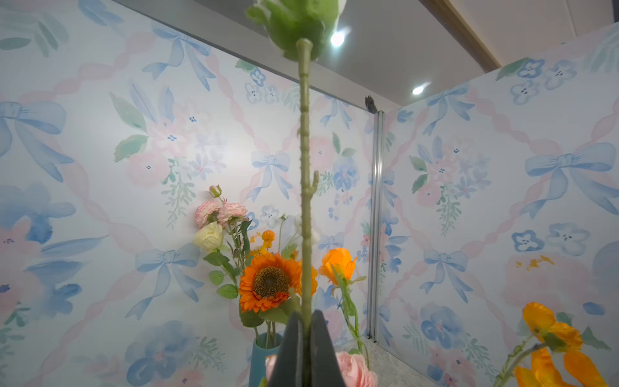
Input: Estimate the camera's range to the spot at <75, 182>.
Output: 46.7 cm
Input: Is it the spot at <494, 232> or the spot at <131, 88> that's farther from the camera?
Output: The spot at <494, 232>
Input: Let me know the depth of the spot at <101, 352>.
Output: 48.6 cm
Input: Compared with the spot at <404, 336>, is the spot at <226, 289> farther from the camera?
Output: No
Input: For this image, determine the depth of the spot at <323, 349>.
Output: 6.9 cm
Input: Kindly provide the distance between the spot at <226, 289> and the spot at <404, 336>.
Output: 76.1 cm
